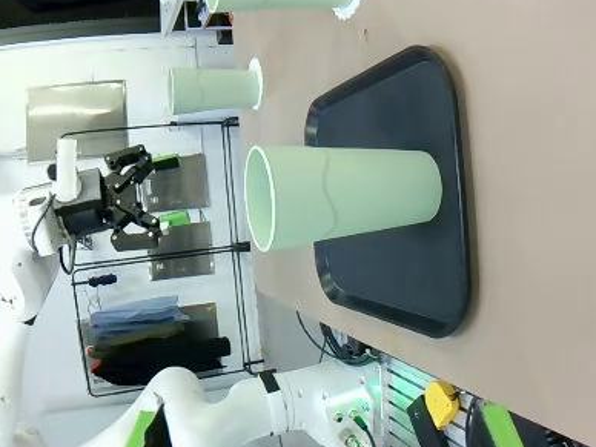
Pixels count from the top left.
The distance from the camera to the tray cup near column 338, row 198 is 17.3 inches.
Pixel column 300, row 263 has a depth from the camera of 34.2 inches.
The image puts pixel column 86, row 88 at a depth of 156.9 inches.
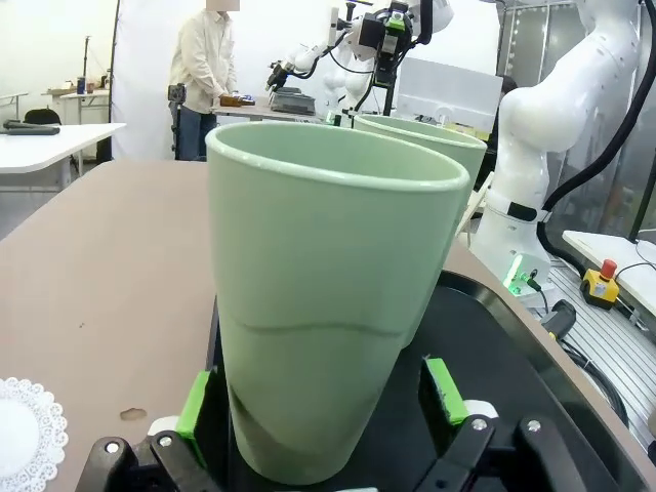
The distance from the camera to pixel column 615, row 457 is 6.6 inches.
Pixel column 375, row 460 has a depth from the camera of 7.1 inches.
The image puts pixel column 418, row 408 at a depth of 8.6 inches.
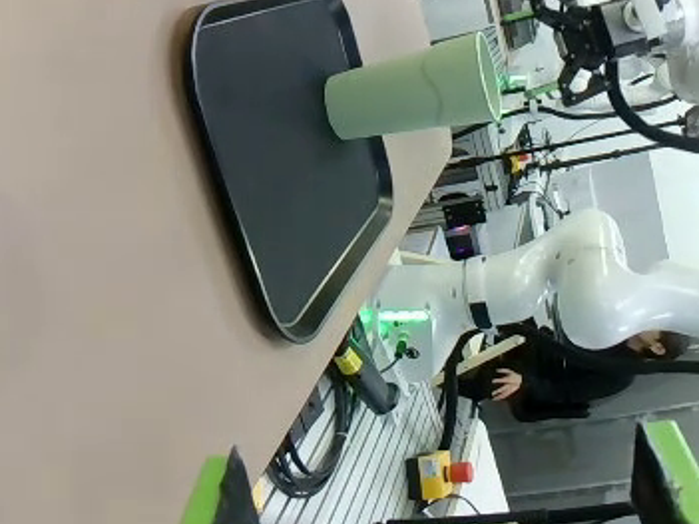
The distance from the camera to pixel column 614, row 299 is 37.7 inches.
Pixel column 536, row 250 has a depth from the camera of 42.4 inches.
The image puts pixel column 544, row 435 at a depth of 161.4 inches.
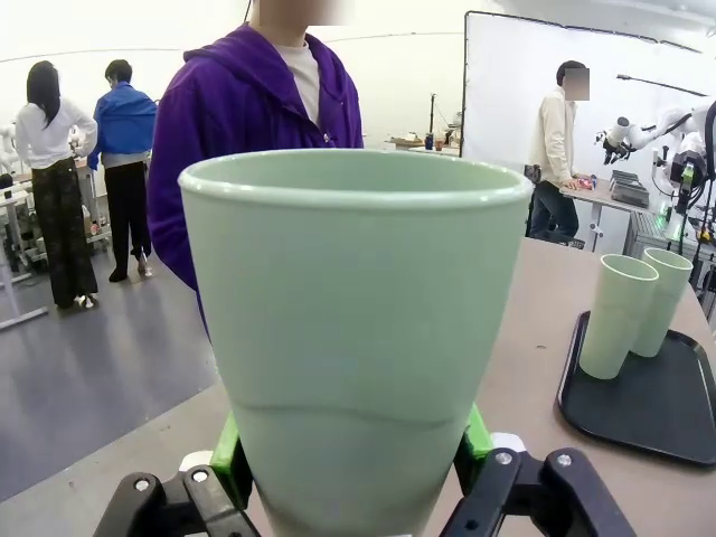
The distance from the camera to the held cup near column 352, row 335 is 2.5 inches.
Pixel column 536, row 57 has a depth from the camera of 111.6 inches.
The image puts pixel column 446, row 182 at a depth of 4.2 inches.
